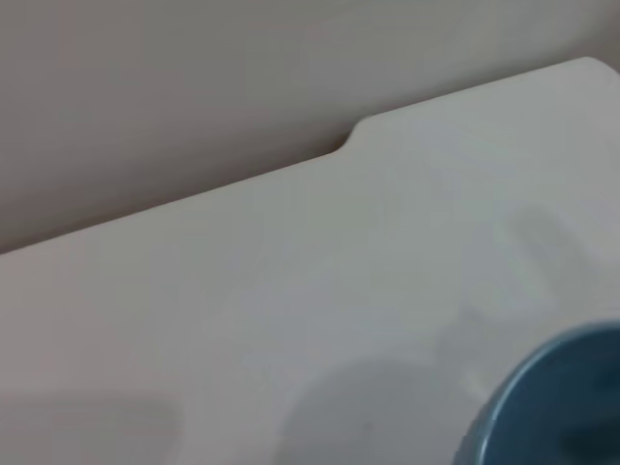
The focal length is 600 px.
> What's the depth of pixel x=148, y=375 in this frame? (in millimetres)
Pixel x=148, y=375 sits about 298 mm away.
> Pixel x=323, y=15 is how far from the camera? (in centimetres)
It's about 38.1 cm away.
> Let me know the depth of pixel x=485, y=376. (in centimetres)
The depth is 35.4 cm.
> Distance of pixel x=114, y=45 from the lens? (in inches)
Around 12.2 in.
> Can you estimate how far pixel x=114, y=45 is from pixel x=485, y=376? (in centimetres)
It's about 27.6 cm.
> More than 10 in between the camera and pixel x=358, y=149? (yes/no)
yes
